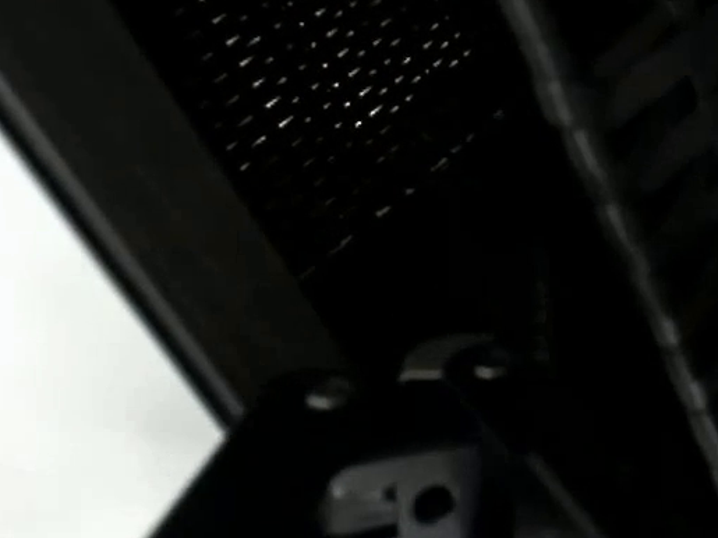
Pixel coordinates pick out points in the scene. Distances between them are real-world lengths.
Q: Determine the distance from the point at (201, 219) to the point at (6, 6). Reply in plain English.
A: ~3.1 cm
Q: how far away is the point at (6, 6) from the camera in this shot
Reply in plain English.
A: 11.5 cm from the camera.
Q: What depth does the camera see the point at (403, 505) at? Reply in plain English.
A: Estimated at 11.7 cm.
Q: What distance is the point at (103, 205) from the camera at? Reply in plain English.
A: That's 12.0 cm.
Q: What depth does the camera see the point at (453, 480) at? Reply in plain English.
A: 11.8 cm or so.
Q: How far is the point at (403, 505) away from the point at (103, 205)? Reply in plain English.
A: My estimate is 4.7 cm.
Q: So how far away from us is the point at (154, 176) in this picture? Reply in plain English.
A: 12.3 cm or so.
Q: Taking 25 cm as the threshold, is the point at (201, 219) beyond it from the camera? (Y/N)
A: N
